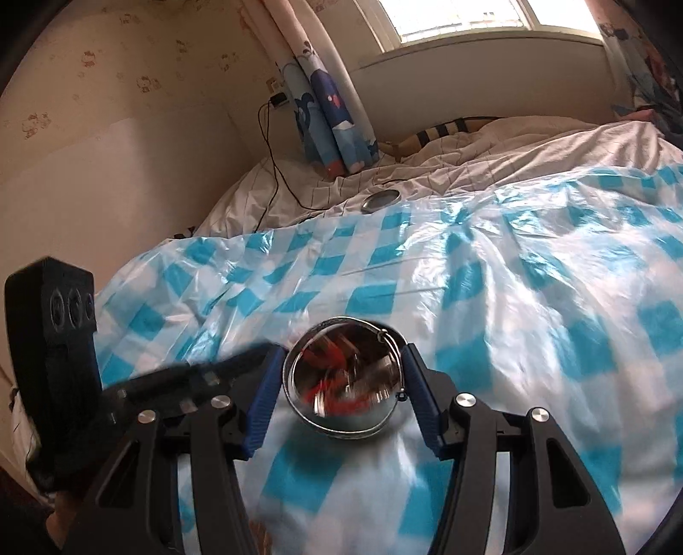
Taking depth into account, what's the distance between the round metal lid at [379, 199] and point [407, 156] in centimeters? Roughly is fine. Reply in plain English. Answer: About 27 cm apart.
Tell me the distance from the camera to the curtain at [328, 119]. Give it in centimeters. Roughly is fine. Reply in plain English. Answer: Looks like 71 cm.
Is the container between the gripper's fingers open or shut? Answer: Open
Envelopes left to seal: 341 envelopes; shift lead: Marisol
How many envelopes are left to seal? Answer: There are 341 envelopes left to seal.
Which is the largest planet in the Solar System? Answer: Jupiter
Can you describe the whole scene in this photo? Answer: A black gripper with blue-tipped fingers holds a round, shiny container with red items in it. Below and behind it is a glossy blue-and-white checked sheet, with crumpled pale bedding further back. There is a bright window with patterned curtains and a wall with small printed figures.
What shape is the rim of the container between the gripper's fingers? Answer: Round
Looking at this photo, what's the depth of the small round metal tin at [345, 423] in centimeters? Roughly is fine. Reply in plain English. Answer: That's 16 cm.
